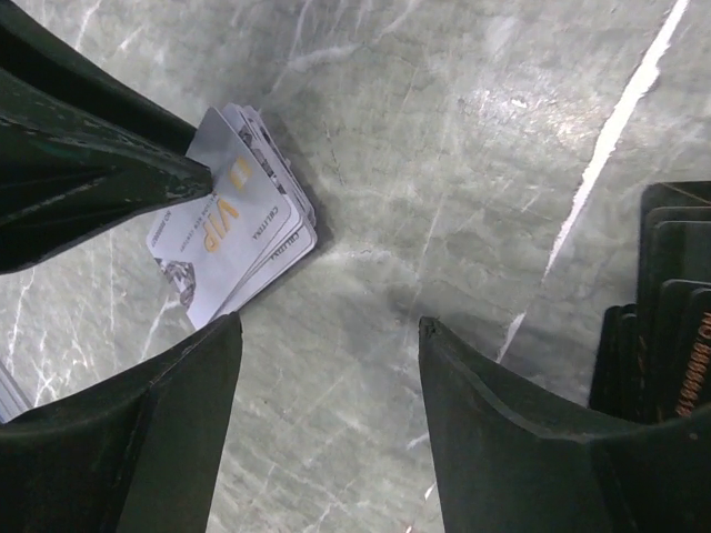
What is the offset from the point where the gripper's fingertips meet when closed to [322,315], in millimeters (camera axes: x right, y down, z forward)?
(-4, 1, 38)

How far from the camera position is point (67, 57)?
0.147 meters

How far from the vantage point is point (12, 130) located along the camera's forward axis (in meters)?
0.127

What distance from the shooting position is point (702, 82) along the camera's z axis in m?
0.106

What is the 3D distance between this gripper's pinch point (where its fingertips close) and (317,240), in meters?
0.043

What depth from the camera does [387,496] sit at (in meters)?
0.185

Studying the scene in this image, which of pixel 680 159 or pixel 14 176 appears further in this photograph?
pixel 14 176

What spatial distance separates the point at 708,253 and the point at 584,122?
0.042m

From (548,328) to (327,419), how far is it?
100mm

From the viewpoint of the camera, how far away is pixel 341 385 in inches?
7.43

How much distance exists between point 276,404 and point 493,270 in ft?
0.399

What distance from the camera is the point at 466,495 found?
0.294 feet

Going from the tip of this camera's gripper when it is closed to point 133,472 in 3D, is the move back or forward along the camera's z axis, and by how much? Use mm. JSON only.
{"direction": "back", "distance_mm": 75}

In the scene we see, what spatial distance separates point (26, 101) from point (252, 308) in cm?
11.6

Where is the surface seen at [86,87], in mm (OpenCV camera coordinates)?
(-86, -57, 151)

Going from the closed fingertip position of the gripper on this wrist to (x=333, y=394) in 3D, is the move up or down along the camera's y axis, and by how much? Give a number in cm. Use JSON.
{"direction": "down", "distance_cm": 3.3}

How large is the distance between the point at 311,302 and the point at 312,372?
0.030 meters

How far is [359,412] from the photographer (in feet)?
0.608

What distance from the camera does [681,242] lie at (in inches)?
4.16

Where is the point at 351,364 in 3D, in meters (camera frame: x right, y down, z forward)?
(-0.002, 0.037, 0.183)

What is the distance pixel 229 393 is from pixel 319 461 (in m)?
0.089

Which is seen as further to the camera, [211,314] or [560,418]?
[211,314]

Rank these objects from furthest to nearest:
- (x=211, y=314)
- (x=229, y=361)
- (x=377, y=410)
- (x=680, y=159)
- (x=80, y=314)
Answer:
1. (x=80, y=314)
2. (x=211, y=314)
3. (x=377, y=410)
4. (x=229, y=361)
5. (x=680, y=159)

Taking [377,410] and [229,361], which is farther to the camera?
[377,410]

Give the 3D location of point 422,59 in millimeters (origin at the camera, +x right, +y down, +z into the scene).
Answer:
(20, -62, 143)

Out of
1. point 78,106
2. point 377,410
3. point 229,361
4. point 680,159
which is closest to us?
point 680,159

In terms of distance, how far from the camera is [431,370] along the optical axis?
124 millimetres
